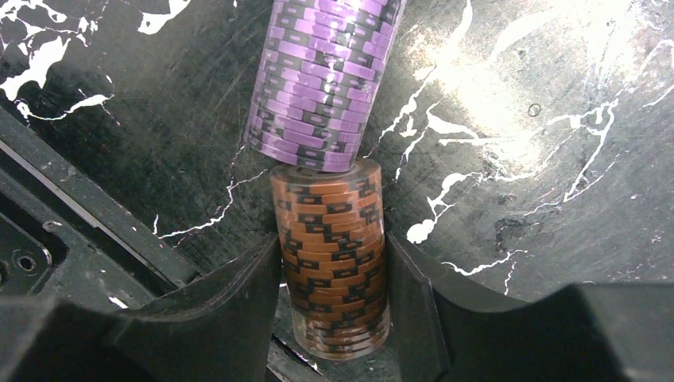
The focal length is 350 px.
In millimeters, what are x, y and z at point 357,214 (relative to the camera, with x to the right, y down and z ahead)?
(7, 7, 117)

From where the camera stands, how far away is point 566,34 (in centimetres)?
12.4

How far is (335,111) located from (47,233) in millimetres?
165

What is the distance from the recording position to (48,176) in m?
0.162

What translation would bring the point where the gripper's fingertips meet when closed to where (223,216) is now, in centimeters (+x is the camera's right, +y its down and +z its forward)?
(-5.0, -0.9, 0.8)

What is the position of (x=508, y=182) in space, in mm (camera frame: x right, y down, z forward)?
(70, -5, 142)

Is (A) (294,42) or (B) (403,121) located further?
(B) (403,121)

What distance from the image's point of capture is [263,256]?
11.4cm

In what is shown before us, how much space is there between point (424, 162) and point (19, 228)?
0.194 meters

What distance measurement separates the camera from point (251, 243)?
0.524ft

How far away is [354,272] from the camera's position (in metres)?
0.122

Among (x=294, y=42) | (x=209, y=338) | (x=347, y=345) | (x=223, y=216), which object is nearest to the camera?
(x=209, y=338)

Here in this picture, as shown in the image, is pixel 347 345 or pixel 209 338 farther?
pixel 347 345

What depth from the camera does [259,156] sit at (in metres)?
0.147

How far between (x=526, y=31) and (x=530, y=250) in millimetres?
89

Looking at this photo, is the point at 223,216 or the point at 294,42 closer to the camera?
the point at 294,42

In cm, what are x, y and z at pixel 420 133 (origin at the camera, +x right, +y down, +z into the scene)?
(3.3, -2.5, 13.9)

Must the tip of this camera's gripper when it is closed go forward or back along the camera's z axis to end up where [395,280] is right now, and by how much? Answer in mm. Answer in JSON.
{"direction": "back", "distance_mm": 32}

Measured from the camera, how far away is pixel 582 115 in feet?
0.431

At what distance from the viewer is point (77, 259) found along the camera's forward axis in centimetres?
17.6

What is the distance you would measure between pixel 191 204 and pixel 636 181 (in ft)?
0.617

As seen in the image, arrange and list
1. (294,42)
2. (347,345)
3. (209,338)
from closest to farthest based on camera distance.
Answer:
(209,338) → (294,42) → (347,345)

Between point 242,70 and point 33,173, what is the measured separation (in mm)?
117

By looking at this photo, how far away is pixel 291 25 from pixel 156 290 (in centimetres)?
15.1

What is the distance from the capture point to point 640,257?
0.146 m

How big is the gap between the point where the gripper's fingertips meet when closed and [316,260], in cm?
3.0

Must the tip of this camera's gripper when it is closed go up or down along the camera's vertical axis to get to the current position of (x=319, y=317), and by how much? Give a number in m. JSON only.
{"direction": "down", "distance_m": 0.026}
